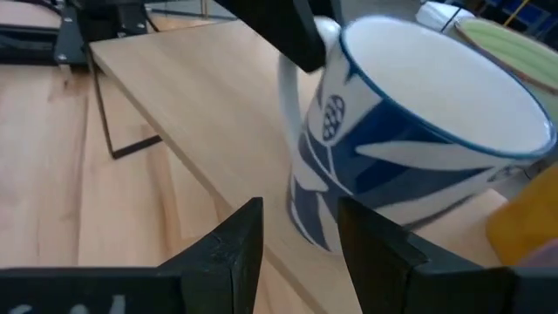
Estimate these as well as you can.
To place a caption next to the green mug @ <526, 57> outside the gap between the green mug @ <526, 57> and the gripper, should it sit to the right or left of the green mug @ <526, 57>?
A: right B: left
A: right
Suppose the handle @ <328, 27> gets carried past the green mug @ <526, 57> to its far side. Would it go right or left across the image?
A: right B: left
A: right
